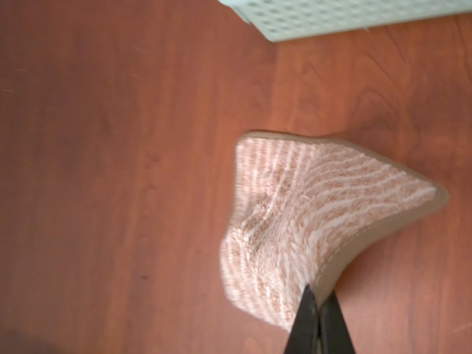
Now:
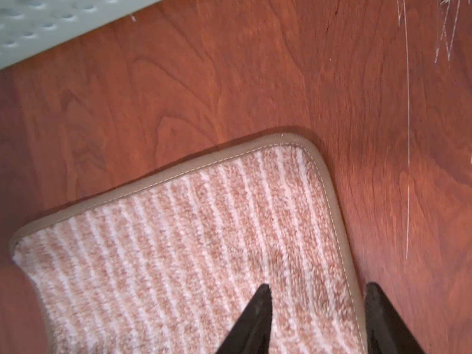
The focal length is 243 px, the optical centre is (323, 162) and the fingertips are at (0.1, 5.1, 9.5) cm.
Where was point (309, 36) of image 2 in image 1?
out of view
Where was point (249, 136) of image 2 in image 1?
[423, 116]
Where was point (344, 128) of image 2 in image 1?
out of view
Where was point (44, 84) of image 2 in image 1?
[295, 55]
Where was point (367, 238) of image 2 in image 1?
out of view
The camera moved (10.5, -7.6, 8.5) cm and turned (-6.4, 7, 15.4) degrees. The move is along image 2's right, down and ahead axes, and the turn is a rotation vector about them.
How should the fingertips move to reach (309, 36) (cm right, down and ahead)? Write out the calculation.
In image 1: out of view, so can't triangulate
Estimated depth: about 15.5 cm
Right of the camera: about -0.9 cm
Down from the camera: about -7.5 cm
Offset = (right, down, depth) - fingertips = (-0.9, -7.5, 15.5) - (0.1, 5.1, 9.5) = (-1.0, -12.6, 6.0) cm
Is that point where the fingertips would close? no
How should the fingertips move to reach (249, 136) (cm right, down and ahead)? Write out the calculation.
In image 1: (423, 116)
Lens distortion: small
Without the rotation = (423, 116) rotated by (6.4, -7, -15.4) degrees = (374, 69)
Shift in x = 374 - 249 = 125 px
Pixels from centre = 374 - 323 = 51 px
Depth = (focal length * move right - pixels from centre * move ahead) / shift = (243 * 10.5 - 51 * 8.5) / 125 = (2551.5 - 433.5) / 125 = 2118 / 125 = 16.9 cm
Right of the camera = (x - centre x) * depth / focal length = (249 - 323) * 16.9 / 243 = -5.1 cm
Down from the camera = (y - centre y) * depth / focal length = (136 - 162) * 16.9 / 243 = -1.8 cm
Offset = (right, down, depth) - fingertips = (-5.1, -1.8, 16.9) - (0.1, 5.1, 9.5) = (-5.2, -6.9, 7.4) cm
Is that point where the fingertips would close? no
